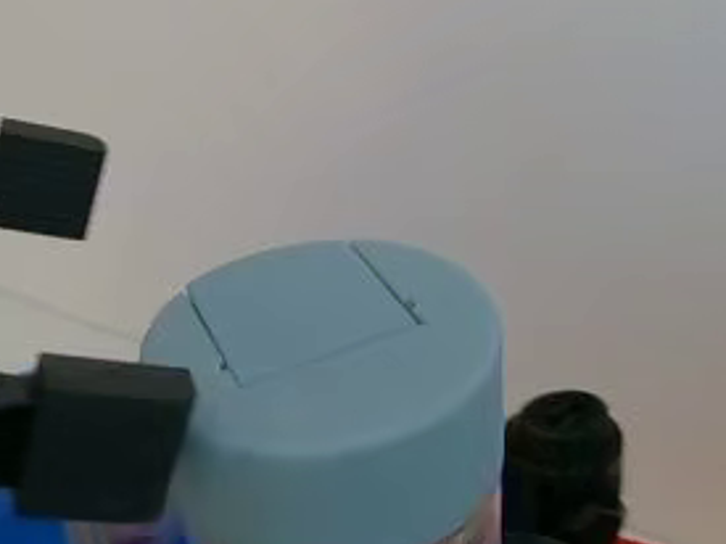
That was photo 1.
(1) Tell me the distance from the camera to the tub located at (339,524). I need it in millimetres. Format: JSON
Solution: {"answer_mm": 123}
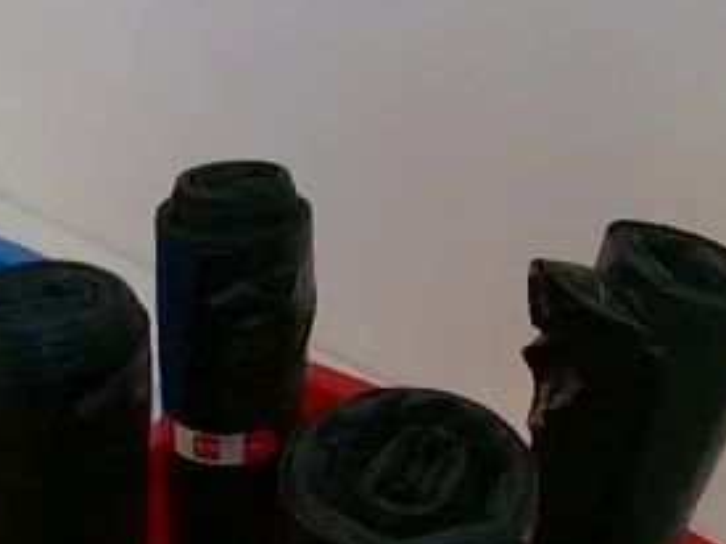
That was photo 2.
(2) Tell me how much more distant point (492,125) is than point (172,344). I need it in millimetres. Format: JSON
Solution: {"answer_mm": 132}
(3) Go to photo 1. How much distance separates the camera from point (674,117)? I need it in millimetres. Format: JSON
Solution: {"answer_mm": 433}
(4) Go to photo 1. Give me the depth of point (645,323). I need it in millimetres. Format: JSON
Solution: {"answer_mm": 478}
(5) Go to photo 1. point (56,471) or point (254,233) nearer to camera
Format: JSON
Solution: {"answer": "point (56,471)"}
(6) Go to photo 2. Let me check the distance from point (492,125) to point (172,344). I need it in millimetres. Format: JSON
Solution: {"answer_mm": 182}
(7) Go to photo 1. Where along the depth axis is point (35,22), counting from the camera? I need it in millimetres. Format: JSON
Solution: {"answer_mm": 609}
